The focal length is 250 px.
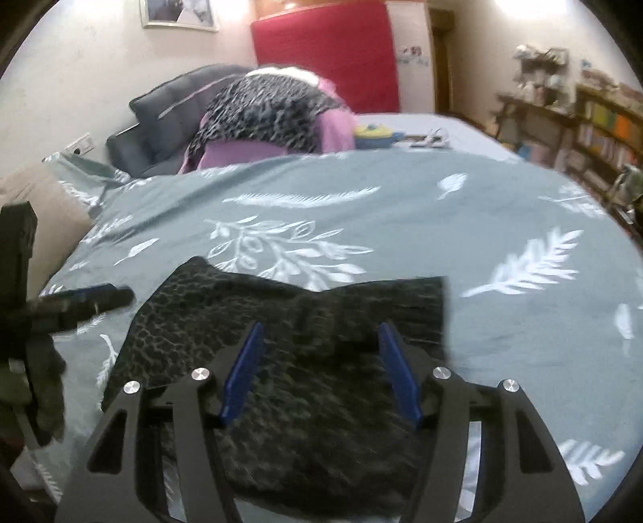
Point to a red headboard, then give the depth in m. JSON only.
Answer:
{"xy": [330, 52], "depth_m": 2.066}

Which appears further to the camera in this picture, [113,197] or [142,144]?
[142,144]

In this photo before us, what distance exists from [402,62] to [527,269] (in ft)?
11.382

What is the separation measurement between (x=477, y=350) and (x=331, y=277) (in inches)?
7.34

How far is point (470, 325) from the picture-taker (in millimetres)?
216

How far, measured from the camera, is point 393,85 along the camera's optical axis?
229.9 centimetres

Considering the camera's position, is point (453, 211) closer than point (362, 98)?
Yes

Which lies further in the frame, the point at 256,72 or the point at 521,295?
the point at 256,72

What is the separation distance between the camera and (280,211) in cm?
43.4

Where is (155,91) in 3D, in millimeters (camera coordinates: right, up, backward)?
(-850, 891, -824)

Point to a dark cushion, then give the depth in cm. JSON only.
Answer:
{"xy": [168, 108], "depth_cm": 93.7}

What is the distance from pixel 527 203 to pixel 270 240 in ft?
1.593

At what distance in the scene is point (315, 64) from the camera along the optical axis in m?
2.168

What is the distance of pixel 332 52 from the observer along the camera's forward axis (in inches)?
81.17

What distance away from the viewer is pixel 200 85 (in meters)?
1.154

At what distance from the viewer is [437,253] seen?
302 mm

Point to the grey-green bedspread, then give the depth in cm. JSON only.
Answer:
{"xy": [361, 209], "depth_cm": 40.2}

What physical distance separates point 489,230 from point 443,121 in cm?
193.7

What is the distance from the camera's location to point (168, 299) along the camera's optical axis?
9.14 inches

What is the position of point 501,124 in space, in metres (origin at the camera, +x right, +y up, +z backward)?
(2.170, 1.672, -2.017)
